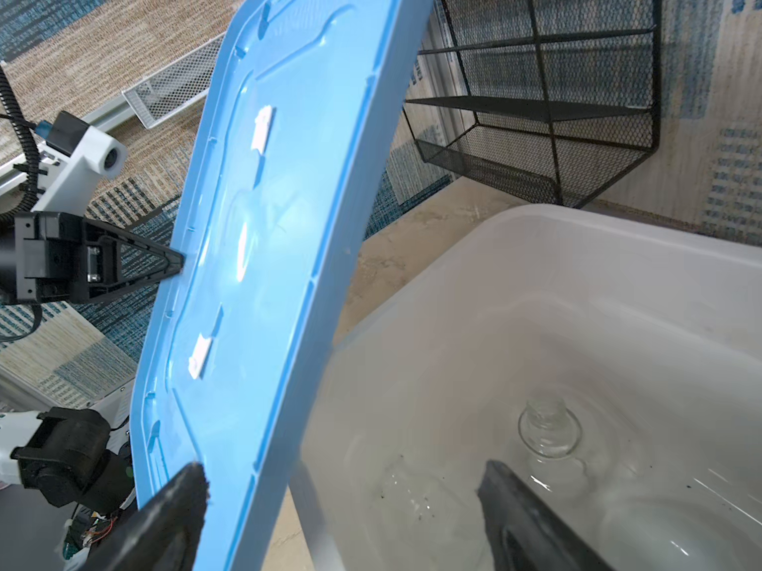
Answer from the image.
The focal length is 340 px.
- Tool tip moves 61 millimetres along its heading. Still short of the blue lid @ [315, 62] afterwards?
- Yes
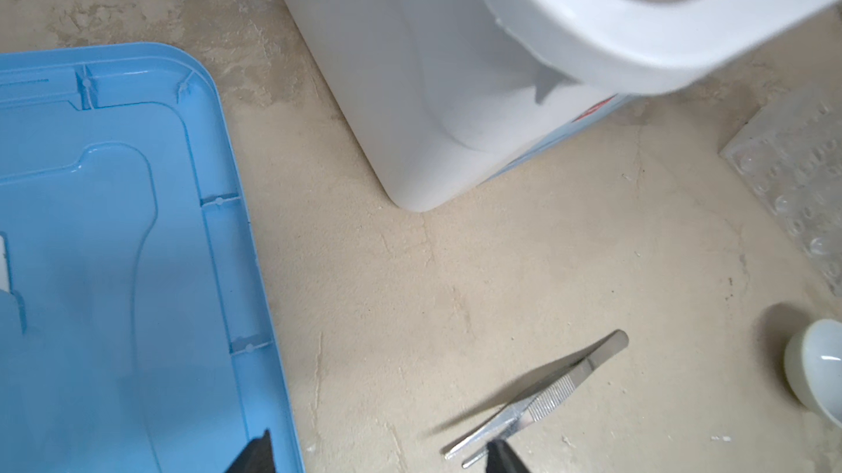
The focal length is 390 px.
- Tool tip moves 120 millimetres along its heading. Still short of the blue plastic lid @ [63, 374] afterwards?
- No
